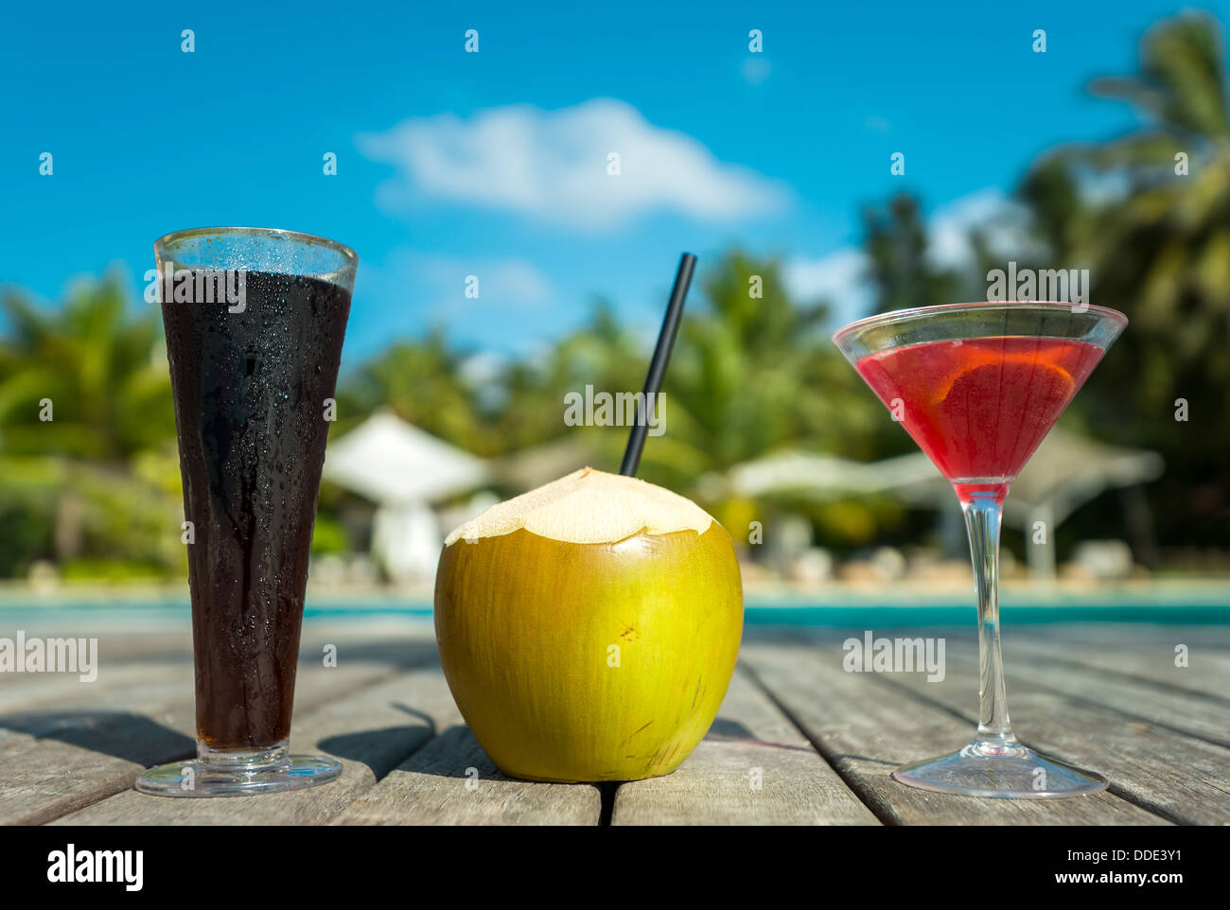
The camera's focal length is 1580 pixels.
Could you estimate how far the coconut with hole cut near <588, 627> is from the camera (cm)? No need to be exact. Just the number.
55

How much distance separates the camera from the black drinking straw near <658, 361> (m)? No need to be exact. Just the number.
0.62

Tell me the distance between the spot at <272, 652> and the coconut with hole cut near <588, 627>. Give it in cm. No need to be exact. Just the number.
11

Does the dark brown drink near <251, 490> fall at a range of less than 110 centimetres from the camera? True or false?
True

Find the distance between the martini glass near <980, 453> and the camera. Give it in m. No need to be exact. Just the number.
0.60

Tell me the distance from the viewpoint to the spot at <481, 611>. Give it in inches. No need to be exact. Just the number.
22

